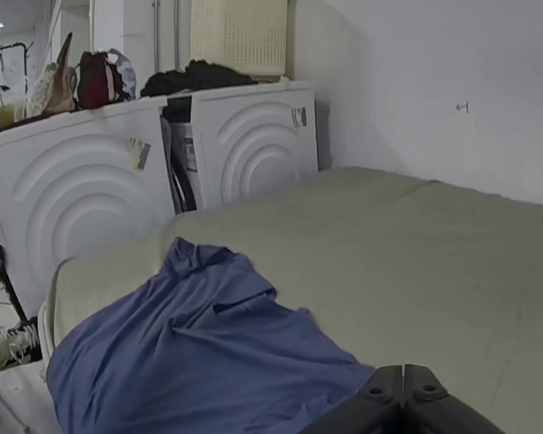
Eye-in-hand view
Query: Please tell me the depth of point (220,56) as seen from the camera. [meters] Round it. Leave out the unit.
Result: 1.39
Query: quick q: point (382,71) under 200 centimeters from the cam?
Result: Yes.
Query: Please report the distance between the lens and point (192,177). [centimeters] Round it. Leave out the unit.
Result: 121
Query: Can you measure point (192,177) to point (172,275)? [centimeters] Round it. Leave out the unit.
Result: 58
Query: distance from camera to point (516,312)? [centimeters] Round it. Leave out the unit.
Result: 43
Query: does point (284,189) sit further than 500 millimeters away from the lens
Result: Yes.
